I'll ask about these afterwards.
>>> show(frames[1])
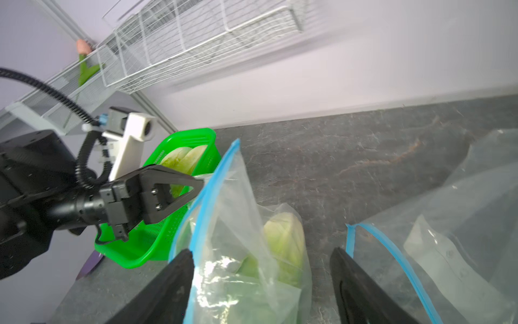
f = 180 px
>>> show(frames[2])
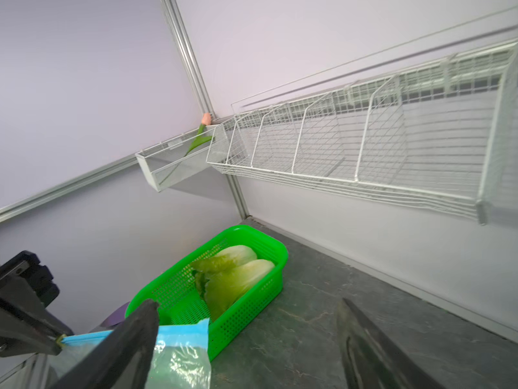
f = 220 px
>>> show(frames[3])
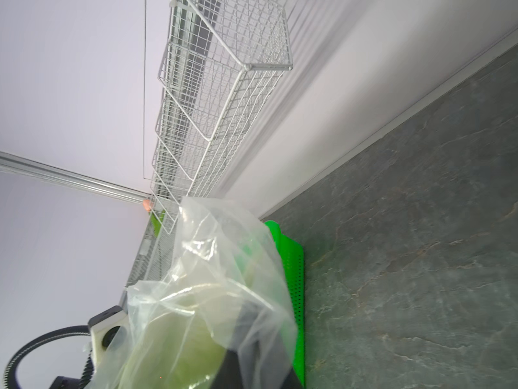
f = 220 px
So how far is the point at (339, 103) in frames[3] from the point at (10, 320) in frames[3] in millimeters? Around 948 mm.
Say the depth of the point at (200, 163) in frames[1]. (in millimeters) 483 mm, roughly.
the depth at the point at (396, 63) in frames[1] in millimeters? It's roughly 403 mm from the lens.
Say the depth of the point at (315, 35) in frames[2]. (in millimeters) About 399 mm.
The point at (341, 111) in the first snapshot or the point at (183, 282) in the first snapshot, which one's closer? The point at (183, 282) in the first snapshot, by the look of it.
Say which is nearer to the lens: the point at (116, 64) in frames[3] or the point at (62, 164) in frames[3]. Pretty sure it's the point at (116, 64) in frames[3].
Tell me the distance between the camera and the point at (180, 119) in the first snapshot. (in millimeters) The depth is 828 mm.
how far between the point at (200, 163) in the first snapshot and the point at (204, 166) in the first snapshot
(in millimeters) That's roughly 21 mm.
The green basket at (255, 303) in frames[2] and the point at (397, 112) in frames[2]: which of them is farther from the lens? The green basket at (255, 303) in frames[2] is further away.
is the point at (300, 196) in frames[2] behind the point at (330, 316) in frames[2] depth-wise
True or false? True
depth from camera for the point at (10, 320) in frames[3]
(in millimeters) Looks like 567 mm.
